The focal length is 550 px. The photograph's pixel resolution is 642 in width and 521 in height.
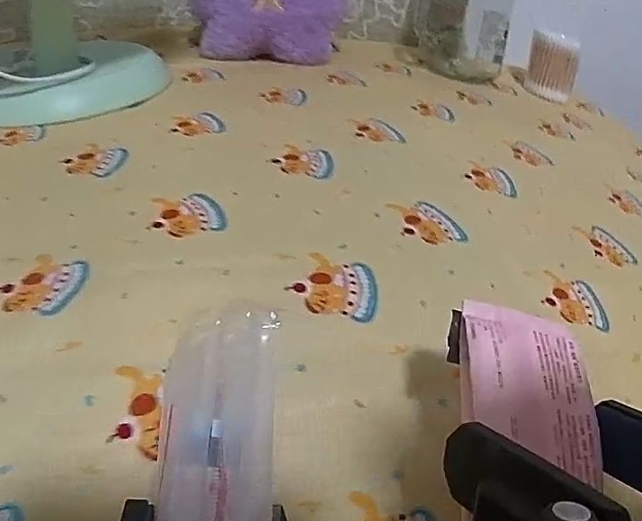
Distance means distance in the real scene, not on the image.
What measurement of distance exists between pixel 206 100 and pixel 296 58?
0.433 ft

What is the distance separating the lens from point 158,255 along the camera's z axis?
0.22m

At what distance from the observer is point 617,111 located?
2.308ft

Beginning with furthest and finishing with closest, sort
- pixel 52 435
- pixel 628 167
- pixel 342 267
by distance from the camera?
pixel 628 167 → pixel 342 267 → pixel 52 435

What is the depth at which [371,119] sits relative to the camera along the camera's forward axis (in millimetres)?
386

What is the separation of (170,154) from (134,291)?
5.00 inches

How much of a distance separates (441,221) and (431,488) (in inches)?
6.09

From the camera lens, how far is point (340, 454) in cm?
15.7

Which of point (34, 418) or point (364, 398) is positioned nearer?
point (34, 418)

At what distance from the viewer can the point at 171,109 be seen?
0.36 metres

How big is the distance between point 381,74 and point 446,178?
21.1 cm

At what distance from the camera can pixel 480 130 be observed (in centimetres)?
40.5

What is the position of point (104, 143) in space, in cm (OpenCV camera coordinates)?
(-12.6, -7.5, 31.2)

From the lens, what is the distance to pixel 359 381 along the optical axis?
0.18m

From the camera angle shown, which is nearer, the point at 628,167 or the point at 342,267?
the point at 342,267

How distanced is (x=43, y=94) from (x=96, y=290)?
0.22m

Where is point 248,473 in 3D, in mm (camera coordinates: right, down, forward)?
(-13, 42, 102)

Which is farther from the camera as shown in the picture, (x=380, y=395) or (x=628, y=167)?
(x=628, y=167)

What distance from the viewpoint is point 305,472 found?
150 millimetres

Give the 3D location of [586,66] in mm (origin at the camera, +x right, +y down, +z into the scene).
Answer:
(366, -274, 657)

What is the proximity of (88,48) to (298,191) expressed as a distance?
275 millimetres

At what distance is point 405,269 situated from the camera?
0.24m

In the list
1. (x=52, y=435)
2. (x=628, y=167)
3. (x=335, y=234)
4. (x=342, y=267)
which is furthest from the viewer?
(x=628, y=167)
